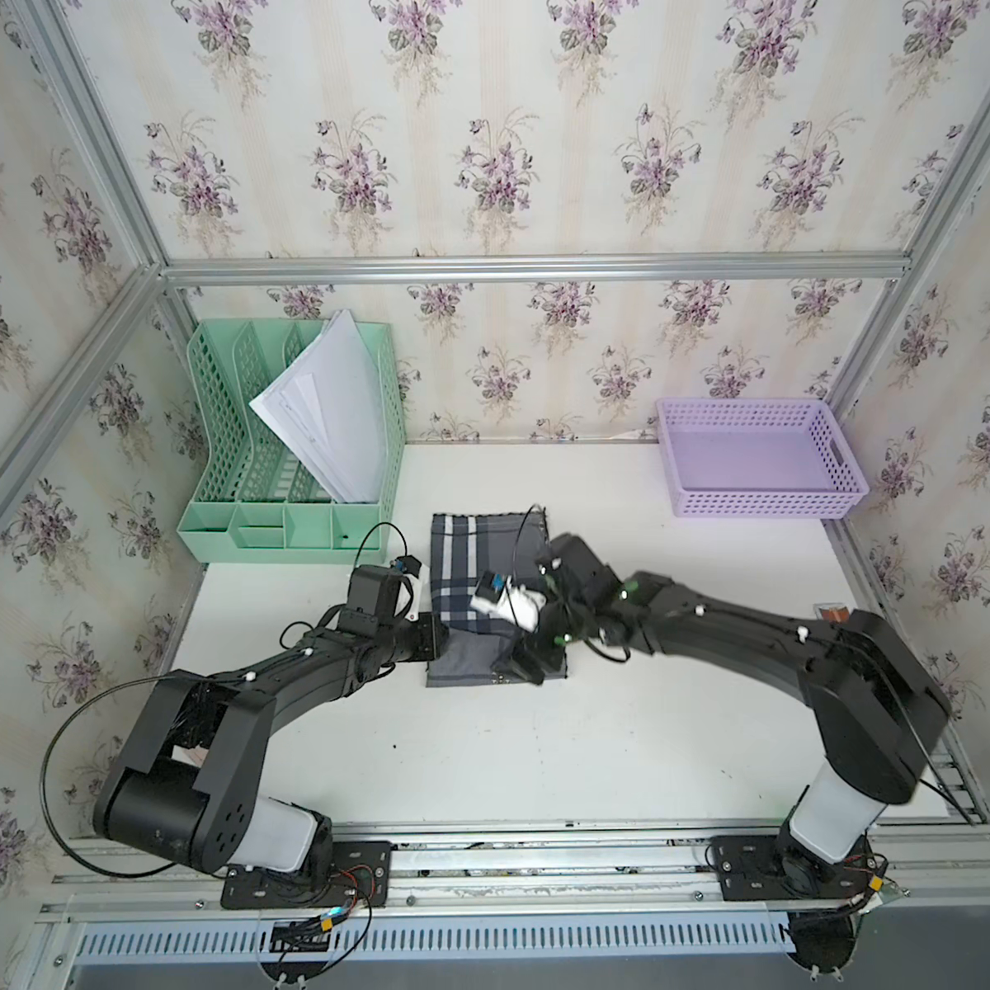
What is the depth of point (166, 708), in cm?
46.2
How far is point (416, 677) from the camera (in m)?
0.903
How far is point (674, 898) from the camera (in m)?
0.744
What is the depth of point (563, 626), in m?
0.733
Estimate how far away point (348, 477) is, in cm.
103.1
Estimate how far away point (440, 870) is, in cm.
76.1
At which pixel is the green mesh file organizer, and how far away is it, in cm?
(265, 499), 112.3 cm
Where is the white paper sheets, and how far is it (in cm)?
(331, 400), 96.3 cm
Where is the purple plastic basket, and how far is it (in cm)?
(725, 457), 123.3 cm
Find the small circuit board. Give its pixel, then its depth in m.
(312, 934), 0.720 m
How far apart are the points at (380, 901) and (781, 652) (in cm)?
56.7
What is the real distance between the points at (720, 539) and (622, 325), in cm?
42.3
